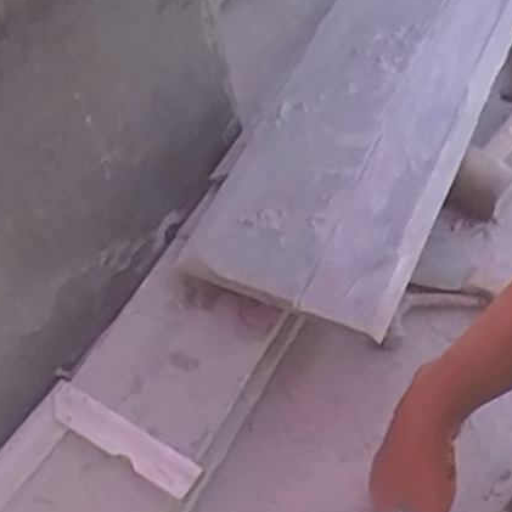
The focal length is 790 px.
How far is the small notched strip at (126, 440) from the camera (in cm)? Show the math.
Opposite edges: (54, 397), (193, 486)
Physical size ≈ 14.6 cm
Size in the image = √((193 − 54)² + (486 − 397)²) = 165 px
Depth = focal length × physical size ÷ size in the image = 790 × 14.6 ÷ 165 = 69.9 cm
